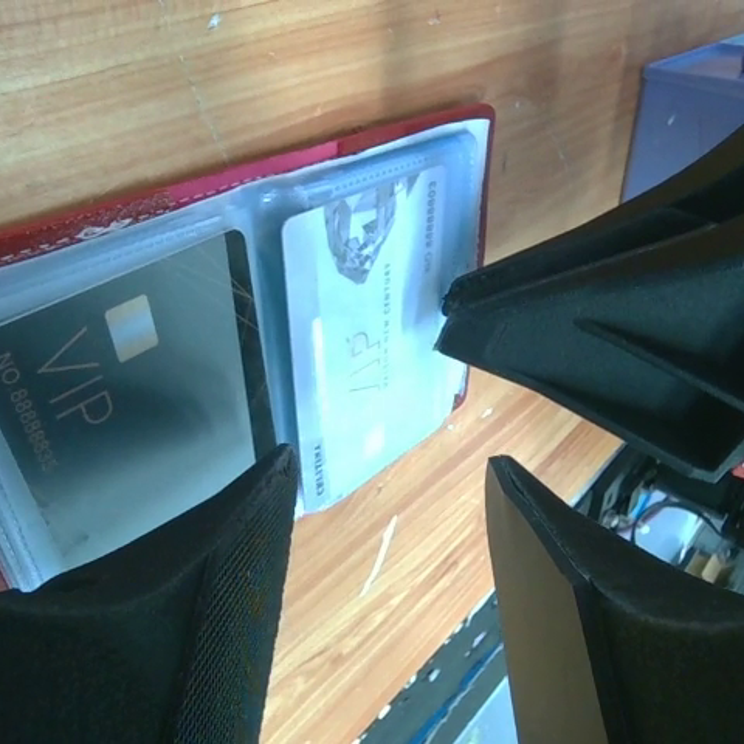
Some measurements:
- A crop window starts centred on the image; to move it farther from the card holder at (126, 309), should it slide left or right?
- Right.
- If the dark VIP card at (121, 375) were pushed sideways toward the image's middle, would it go left or right?
- Right.
